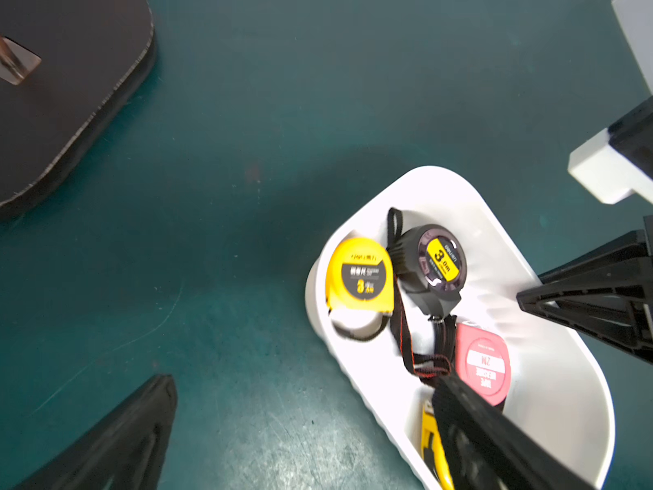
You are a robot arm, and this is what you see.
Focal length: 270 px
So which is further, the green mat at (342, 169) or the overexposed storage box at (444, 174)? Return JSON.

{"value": "green mat"}

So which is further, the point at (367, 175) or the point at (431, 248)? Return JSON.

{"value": "point at (367, 175)"}

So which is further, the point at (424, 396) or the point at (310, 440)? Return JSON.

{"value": "point at (424, 396)"}

